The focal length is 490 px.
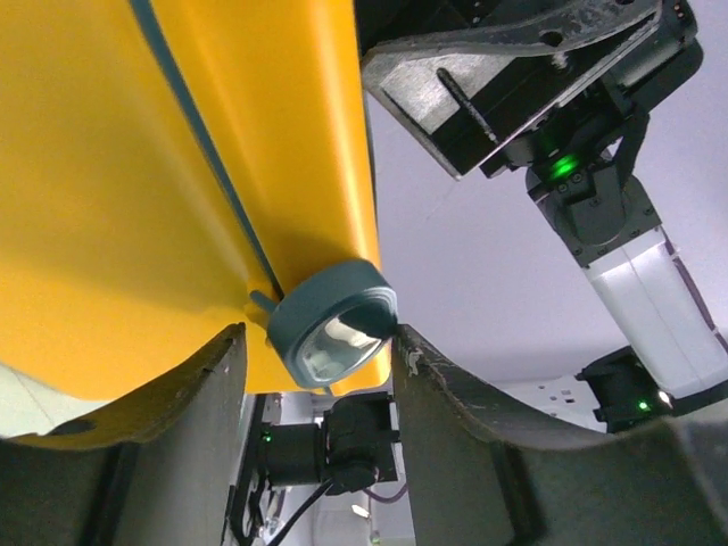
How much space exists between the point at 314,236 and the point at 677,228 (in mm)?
771

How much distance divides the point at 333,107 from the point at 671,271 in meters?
0.366

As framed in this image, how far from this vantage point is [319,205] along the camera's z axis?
111 millimetres

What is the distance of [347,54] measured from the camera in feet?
0.284

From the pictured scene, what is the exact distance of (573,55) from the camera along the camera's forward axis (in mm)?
206

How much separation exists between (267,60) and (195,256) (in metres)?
0.063

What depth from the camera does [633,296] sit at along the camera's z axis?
0.382 metres

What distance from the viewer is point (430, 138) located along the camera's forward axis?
21.9cm

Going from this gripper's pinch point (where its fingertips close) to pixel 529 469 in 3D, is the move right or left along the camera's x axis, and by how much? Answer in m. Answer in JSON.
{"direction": "right", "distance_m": 0.031}

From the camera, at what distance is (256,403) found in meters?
0.532

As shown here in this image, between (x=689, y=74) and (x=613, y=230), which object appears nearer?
(x=689, y=74)

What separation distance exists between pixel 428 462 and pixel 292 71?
0.078 metres

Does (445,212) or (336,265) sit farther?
(445,212)

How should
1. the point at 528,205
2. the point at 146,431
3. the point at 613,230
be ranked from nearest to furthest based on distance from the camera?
the point at 146,431
the point at 613,230
the point at 528,205

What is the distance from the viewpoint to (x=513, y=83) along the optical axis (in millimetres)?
208

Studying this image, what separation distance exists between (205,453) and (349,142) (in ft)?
0.220

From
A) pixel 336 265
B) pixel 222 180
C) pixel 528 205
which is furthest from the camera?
pixel 528 205

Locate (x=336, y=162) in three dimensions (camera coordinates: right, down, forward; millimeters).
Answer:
(-6, -23, 102)

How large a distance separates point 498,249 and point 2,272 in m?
0.695

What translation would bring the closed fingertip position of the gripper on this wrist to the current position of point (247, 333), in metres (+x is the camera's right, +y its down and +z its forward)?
(-0.025, 0.001, 0.012)

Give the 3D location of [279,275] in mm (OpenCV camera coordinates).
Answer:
(-23, 1, 132)

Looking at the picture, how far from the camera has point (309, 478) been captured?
490mm

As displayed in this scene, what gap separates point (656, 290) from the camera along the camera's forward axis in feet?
1.247

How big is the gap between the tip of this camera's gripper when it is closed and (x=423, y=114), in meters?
0.112

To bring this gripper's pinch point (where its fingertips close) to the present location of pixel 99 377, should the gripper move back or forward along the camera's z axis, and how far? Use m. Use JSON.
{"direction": "forward", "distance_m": 0.048}

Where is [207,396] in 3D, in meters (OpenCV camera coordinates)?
(-0.031, 0.024, 0.094)

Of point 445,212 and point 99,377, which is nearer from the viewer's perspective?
point 99,377
